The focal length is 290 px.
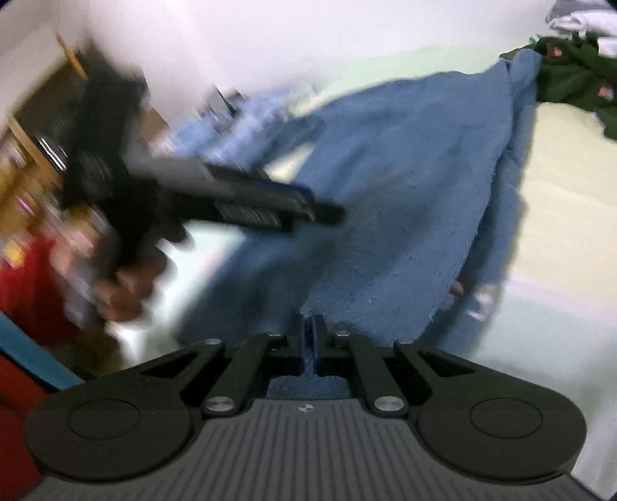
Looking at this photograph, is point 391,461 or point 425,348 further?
point 425,348

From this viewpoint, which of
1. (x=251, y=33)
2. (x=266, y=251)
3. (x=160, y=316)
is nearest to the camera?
(x=266, y=251)

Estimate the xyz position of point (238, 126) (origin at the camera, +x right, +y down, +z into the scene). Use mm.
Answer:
(-192, -343, 690)

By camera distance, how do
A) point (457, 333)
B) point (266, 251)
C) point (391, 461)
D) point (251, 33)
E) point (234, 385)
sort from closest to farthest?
point (391, 461) → point (234, 385) → point (457, 333) → point (266, 251) → point (251, 33)

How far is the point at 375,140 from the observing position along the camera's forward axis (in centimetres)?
26.2

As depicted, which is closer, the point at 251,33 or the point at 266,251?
the point at 266,251

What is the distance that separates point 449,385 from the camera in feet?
0.202

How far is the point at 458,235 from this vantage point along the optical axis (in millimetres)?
162

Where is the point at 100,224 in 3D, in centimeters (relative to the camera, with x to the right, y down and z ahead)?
(-12.5, -1.8, 13.8)

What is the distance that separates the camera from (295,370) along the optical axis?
91 millimetres

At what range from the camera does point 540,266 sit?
0.138m

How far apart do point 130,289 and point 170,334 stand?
113 mm

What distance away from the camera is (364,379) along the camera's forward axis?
0.228 feet

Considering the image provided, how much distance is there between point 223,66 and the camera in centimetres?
88.5

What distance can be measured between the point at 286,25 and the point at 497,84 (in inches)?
25.02

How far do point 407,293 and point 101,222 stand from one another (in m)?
0.185

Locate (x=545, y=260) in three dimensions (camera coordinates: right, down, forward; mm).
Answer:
(150, 3, 137)

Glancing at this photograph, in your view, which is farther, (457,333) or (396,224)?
(396,224)

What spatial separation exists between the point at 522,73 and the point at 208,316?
440 millimetres

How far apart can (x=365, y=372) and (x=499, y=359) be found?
4.07 inches

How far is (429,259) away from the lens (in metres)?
0.162

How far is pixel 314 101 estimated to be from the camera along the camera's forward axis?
48.7cm

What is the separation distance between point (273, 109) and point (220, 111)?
220mm
